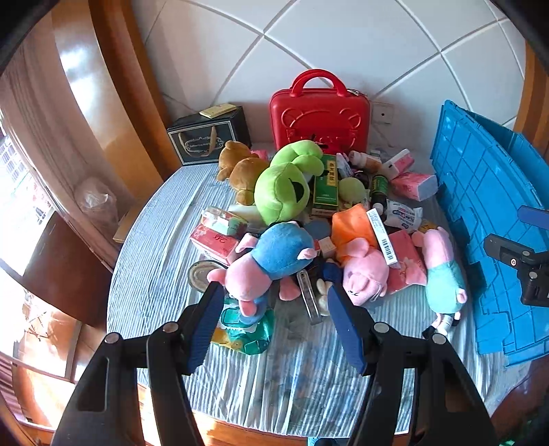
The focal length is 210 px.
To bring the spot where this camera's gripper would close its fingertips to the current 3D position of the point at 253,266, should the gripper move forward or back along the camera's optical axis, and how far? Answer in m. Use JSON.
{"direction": "forward", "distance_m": 0.220}

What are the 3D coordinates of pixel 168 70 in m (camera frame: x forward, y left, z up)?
(0.553, 0.406, 0.617)

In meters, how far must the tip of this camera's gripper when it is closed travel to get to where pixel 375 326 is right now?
0.071

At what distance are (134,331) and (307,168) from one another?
554mm

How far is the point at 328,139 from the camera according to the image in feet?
1.829

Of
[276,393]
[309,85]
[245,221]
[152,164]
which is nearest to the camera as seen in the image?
[276,393]

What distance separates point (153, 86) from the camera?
1.799 ft

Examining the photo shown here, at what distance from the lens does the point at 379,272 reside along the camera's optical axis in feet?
1.044

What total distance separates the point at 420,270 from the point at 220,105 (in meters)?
0.776

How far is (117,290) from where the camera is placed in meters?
0.469

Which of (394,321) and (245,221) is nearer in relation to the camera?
(394,321)

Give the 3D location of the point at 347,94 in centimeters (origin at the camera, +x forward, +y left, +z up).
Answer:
(46.6, -19.9, 37.7)

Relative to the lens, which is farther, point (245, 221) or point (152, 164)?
point (152, 164)

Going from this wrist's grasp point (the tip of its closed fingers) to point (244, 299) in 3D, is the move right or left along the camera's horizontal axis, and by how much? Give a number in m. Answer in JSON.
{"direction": "left", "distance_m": 0.052}

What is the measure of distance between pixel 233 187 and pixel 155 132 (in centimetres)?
50.5

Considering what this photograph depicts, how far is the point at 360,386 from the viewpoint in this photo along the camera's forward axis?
0.284 m

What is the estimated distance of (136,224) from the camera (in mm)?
613

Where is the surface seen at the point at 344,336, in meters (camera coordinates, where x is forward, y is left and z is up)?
(0.085, -0.032, -0.048)

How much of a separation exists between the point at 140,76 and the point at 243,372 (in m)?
0.920

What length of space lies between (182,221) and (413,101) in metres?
0.871

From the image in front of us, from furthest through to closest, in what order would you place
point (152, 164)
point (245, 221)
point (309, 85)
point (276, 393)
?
point (152, 164)
point (309, 85)
point (245, 221)
point (276, 393)

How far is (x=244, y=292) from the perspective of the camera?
1.123 feet

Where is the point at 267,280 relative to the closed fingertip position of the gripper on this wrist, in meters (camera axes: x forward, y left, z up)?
(0.226, 0.012, -0.048)

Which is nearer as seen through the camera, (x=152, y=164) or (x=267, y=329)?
(x=267, y=329)

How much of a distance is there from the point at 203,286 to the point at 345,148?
1.751 ft

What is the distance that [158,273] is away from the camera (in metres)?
0.487

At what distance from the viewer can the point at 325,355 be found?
0.334m
